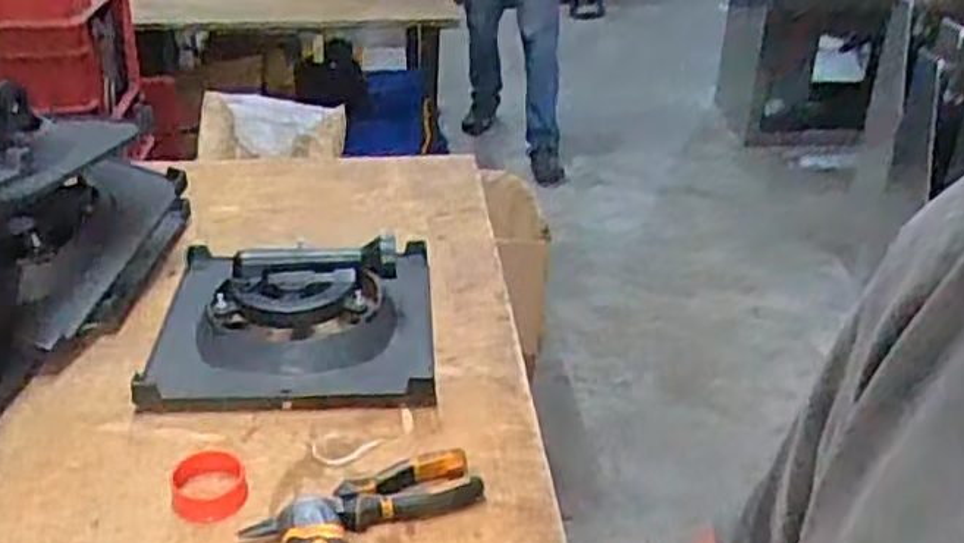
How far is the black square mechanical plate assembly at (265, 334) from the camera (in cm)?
104.4
